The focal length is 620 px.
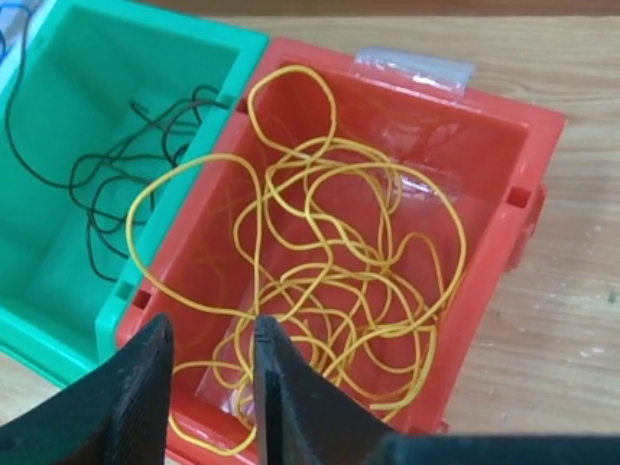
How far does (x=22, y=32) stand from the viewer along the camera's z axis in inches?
11.85

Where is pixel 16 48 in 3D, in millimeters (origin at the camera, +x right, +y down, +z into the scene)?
(-147, -92, 297)

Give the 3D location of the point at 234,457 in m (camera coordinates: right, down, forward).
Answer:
(-0.030, 0.089, 0.241)

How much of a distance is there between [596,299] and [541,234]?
1.41 inches

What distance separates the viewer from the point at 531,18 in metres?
0.330

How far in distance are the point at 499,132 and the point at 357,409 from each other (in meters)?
0.169

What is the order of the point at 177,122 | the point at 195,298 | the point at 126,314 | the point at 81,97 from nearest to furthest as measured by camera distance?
the point at 126,314, the point at 195,298, the point at 81,97, the point at 177,122

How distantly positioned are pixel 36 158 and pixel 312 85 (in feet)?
0.500

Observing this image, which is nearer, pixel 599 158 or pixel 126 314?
pixel 126 314

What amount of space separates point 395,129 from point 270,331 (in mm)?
153

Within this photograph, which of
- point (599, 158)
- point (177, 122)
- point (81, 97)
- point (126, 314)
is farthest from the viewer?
point (177, 122)

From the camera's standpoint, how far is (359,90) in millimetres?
252

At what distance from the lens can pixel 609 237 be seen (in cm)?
28.5

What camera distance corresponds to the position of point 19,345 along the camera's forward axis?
288mm

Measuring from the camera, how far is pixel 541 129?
0.742 feet

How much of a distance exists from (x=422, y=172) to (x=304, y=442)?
214 millimetres

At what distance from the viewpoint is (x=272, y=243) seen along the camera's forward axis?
0.298 metres

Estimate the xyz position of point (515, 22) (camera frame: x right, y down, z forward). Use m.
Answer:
(0.103, -0.107, 0.331)

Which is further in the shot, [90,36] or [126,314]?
[90,36]

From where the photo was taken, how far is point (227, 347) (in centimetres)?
28.9

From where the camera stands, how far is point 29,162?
307mm

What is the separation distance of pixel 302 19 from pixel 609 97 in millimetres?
164
